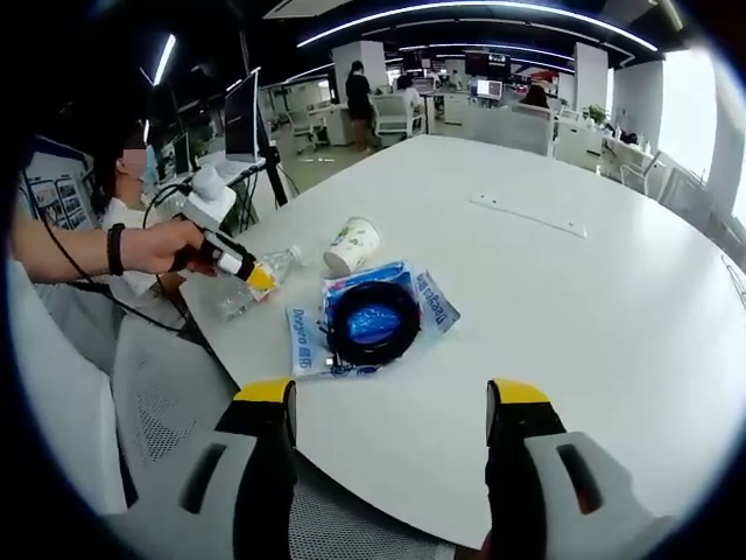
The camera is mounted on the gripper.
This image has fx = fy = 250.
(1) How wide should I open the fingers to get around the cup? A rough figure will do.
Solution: About 56 mm
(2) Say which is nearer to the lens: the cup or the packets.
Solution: The packets
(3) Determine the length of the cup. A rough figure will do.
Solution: About 93 mm
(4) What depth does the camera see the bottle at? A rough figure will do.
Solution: About 332 mm
